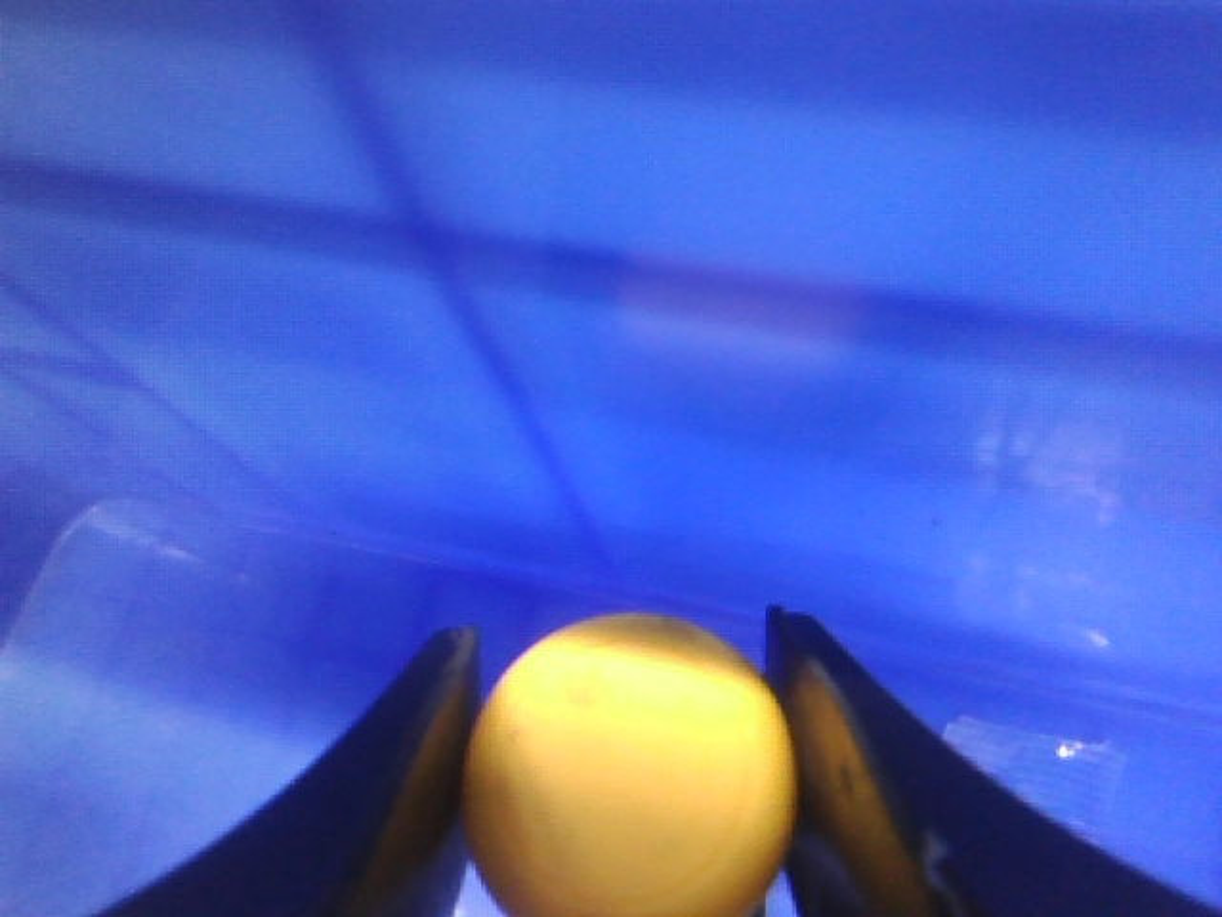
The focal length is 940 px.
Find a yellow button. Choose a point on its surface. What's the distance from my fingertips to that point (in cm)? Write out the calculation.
Where the fingertips would meet: pixel (629, 695), depth ≈ 11.7 cm
Yellow button: pixel (631, 774), depth ≈ 10.1 cm
Ahead = object depth − fingertip depth = 10.1 − 11.7 = -1.6 cm
Right of the fingertips ≈ 0.0 cm
Down from the fingertips ≈ 0.4 cm
Total distance = √(ahead² + right² + down²) = √((-1.6)² + 0.0² + 0.4²) = 1.6 cm
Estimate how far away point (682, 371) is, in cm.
9.1
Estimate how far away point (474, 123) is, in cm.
6.4
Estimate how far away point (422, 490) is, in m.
0.154
